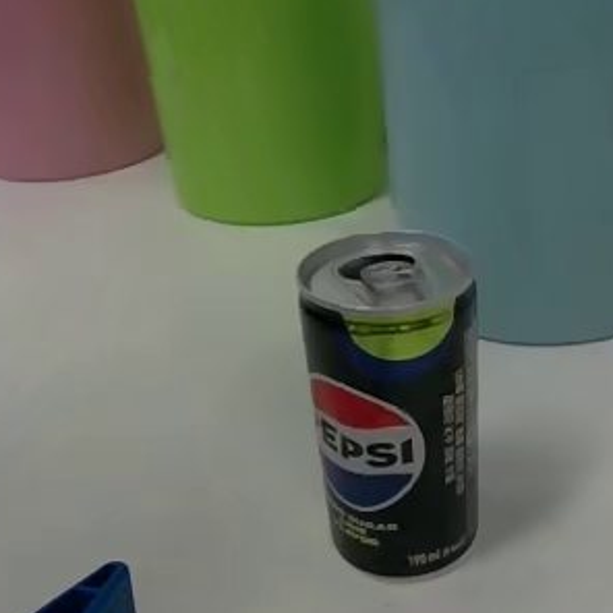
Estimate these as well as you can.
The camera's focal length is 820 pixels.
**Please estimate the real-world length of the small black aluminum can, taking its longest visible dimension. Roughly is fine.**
112 millimetres

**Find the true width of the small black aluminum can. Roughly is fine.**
50 millimetres

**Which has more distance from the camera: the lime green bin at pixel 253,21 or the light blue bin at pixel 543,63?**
the lime green bin

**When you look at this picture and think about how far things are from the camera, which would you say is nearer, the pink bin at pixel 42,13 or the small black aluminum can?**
the small black aluminum can

